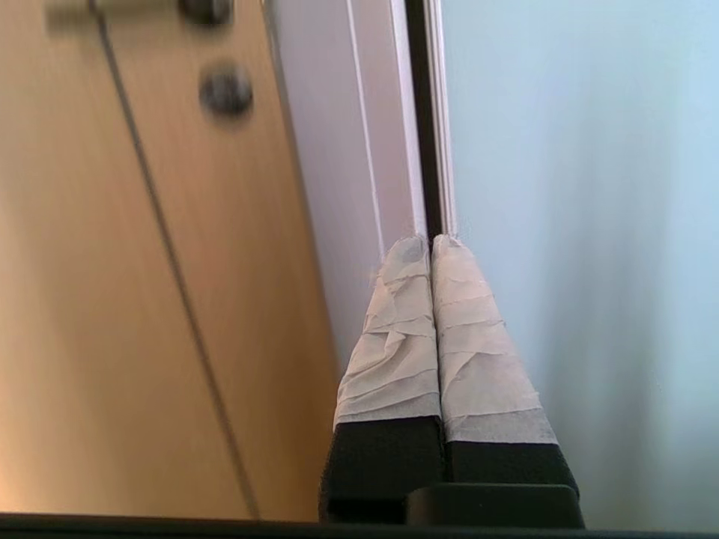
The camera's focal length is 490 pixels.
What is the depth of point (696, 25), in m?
0.589
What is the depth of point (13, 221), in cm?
58.8
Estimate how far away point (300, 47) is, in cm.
61.0
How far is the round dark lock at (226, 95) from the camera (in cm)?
49.9
